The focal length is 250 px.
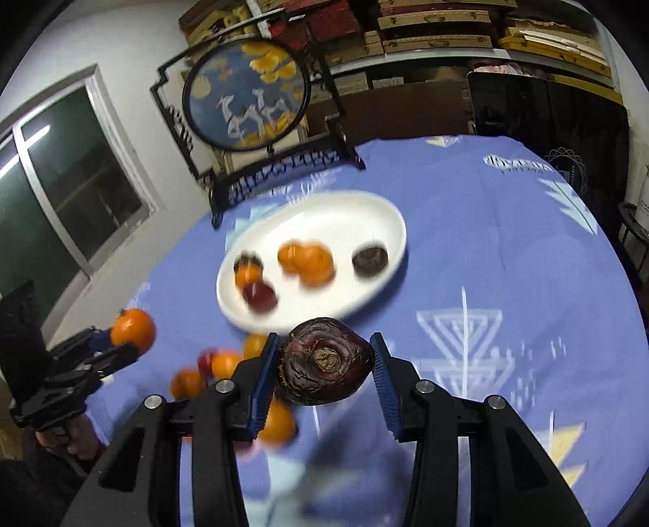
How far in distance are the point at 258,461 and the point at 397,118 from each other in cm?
133.7

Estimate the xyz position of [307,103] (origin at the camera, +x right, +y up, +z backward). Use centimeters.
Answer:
(-4.5, 40.7, -48.4)

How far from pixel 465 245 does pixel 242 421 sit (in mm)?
298

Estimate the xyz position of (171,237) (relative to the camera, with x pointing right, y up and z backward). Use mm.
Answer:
(-944, 234, -1297)

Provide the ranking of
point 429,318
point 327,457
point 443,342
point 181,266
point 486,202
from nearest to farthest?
point 327,457 < point 443,342 < point 429,318 < point 486,202 < point 181,266

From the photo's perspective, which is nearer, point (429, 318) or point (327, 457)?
point (327, 457)

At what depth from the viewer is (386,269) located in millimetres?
251

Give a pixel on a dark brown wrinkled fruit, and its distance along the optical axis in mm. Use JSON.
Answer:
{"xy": [327, 361], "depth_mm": 104}

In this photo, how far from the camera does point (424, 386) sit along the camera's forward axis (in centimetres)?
7.7

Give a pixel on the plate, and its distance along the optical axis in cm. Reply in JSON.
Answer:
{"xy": [345, 219], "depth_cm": 37.3}

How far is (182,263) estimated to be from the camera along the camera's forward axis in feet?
1.599

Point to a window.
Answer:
(60, 183)

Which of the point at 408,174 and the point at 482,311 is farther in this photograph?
the point at 408,174

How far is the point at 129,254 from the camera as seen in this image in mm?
1069

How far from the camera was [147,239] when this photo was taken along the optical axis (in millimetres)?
1160

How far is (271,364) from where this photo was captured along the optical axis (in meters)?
0.097

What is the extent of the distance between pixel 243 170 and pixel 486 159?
1.842ft

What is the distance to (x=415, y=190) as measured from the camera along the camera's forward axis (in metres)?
0.400

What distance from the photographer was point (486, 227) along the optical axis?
0.279 metres

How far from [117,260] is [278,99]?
3.935ft
